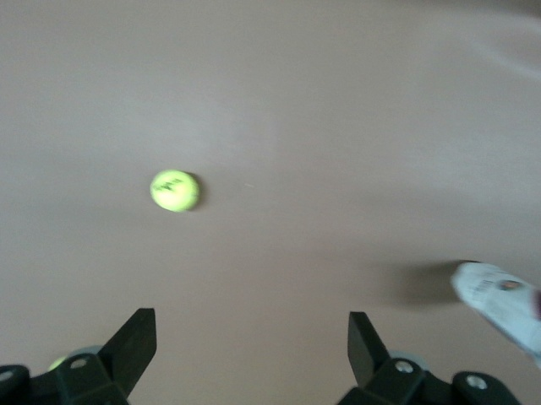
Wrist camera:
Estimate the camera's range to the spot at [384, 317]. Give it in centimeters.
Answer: 58 cm
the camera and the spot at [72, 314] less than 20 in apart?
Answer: no
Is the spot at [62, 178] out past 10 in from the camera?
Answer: yes
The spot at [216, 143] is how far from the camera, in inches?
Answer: 22 in
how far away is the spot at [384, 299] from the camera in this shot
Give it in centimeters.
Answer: 57 cm
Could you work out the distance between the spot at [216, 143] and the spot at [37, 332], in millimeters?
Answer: 530 mm
